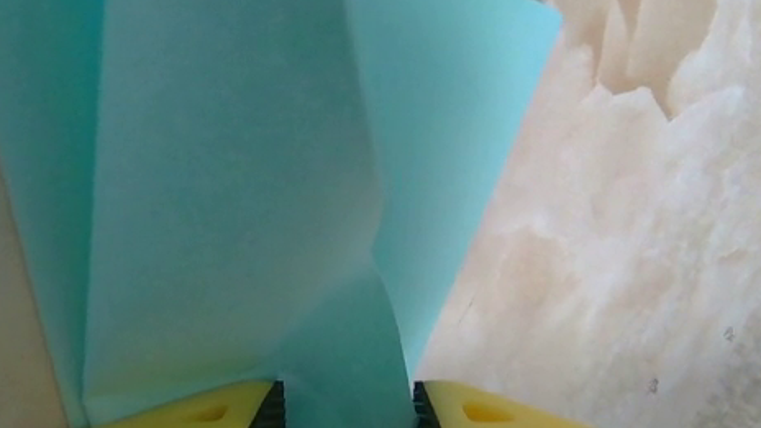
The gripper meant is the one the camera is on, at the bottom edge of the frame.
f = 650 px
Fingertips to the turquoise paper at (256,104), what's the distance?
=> Close to 5.0 cm.
